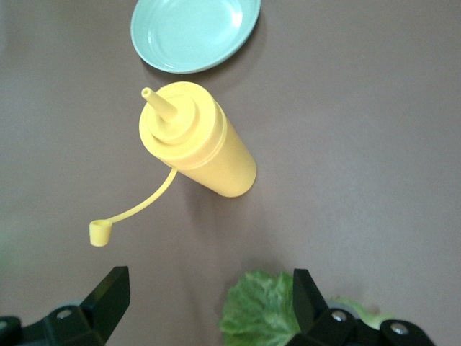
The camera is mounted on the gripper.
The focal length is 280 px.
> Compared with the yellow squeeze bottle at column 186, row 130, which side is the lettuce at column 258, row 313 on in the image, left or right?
right
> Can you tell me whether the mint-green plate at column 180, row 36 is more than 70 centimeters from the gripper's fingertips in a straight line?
No.
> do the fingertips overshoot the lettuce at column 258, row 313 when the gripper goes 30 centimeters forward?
Yes.
